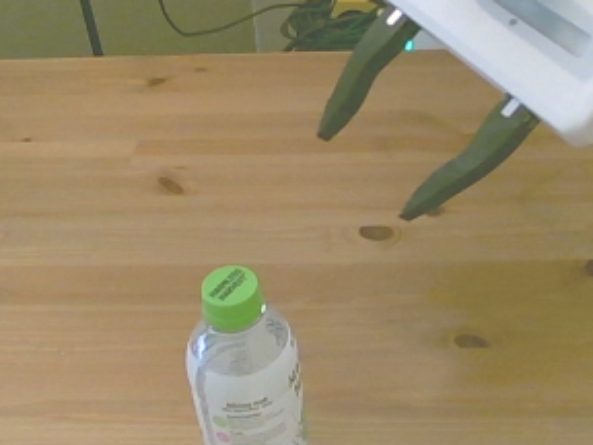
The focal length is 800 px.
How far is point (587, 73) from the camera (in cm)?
44.5
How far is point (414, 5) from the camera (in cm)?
51.9
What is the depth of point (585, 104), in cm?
44.0
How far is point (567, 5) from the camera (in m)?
0.465
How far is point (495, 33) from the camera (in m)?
0.483
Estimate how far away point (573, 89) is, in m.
0.446
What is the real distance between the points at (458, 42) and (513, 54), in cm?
3.8
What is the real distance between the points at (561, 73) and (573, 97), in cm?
1.7
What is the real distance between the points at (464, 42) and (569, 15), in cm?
6.4
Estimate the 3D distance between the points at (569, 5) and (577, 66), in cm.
3.9
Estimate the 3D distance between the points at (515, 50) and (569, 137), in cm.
6.0
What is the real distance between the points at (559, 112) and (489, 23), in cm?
7.4
